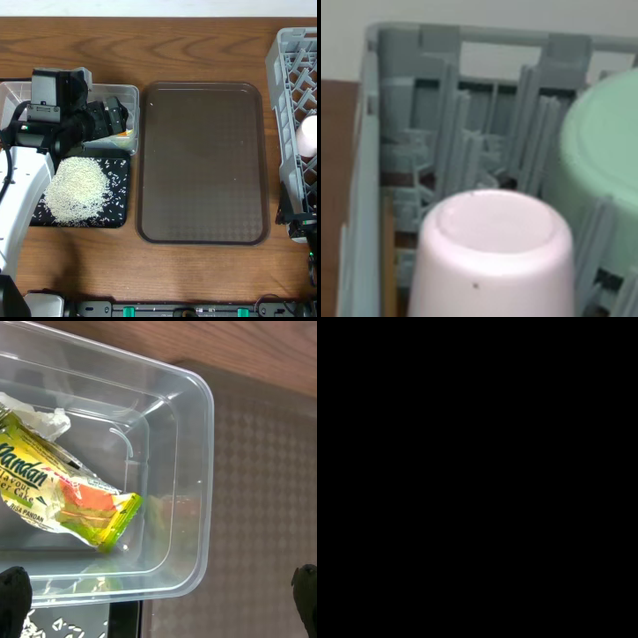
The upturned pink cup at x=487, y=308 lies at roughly 0.233 m from the camera.
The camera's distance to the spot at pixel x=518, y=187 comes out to 0.471 m.
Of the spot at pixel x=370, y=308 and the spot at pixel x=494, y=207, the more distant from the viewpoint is the spot at pixel x=494, y=207.
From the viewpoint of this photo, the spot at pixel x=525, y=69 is 0.489 m away.
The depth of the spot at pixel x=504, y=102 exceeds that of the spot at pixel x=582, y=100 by 0.143 m.
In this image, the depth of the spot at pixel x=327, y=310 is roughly 0.339 m.
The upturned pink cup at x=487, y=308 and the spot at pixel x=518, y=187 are 0.241 m apart.
